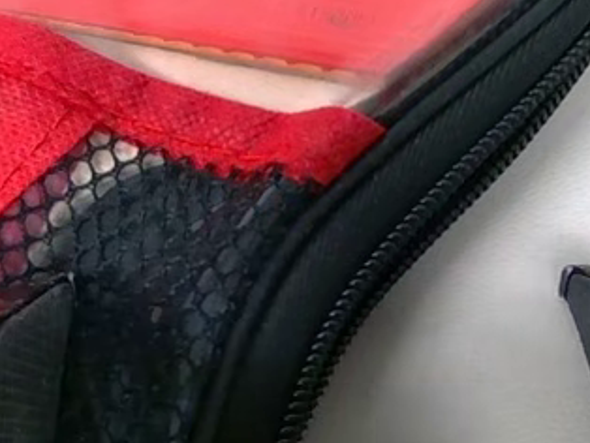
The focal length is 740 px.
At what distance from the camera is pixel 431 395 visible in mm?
105

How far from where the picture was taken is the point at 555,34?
0.315 ft

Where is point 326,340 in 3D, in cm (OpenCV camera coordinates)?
(0.4, 1.5, 9.1)

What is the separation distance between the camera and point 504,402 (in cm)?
10.3

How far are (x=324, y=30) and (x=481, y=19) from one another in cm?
2.4

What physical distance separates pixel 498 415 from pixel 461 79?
1.79 inches

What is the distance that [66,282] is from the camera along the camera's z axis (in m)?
0.093

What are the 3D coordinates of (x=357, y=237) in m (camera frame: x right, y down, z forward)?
(0.008, 0.002, 0.092)

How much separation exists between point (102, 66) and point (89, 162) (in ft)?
0.047

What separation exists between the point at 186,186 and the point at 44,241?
0.069 feet

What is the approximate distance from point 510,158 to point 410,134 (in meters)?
0.016

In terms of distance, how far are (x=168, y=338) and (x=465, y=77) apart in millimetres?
49

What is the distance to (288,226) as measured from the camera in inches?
3.54

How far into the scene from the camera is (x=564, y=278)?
0.337 feet

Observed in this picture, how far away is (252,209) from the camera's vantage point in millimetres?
92

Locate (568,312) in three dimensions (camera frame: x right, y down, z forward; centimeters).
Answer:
(3.8, 1.3, 10.5)

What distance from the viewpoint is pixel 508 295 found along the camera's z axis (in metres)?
0.108

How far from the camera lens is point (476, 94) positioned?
0.313 ft
